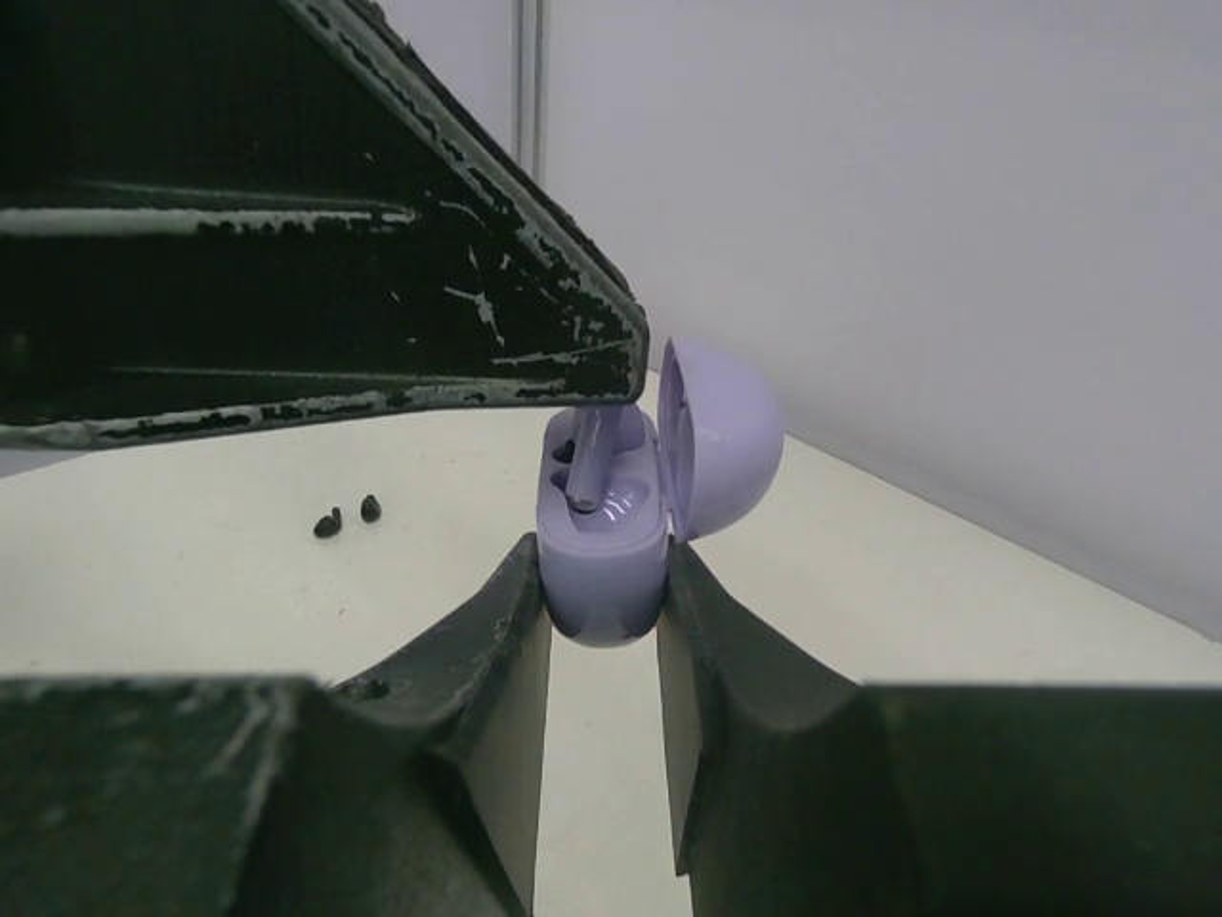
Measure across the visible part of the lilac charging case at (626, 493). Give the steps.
Real size: about 4.7 cm
Endpoints: (544, 591), (738, 362)
Size in the image = sqrt((738 - 544)^2 + (591 - 362)^2) = 300 px
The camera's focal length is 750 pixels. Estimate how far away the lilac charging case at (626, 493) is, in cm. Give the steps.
Depth = focal length * real size / size in the image = 750 * 4.7 / 300 = 11.8 cm
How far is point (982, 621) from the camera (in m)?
0.507
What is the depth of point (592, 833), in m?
0.354
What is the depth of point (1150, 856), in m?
0.030
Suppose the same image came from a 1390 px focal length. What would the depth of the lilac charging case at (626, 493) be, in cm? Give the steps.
Depth = focal length * real size / size in the image = 1390 * 4.7 / 300 = 21.8 cm
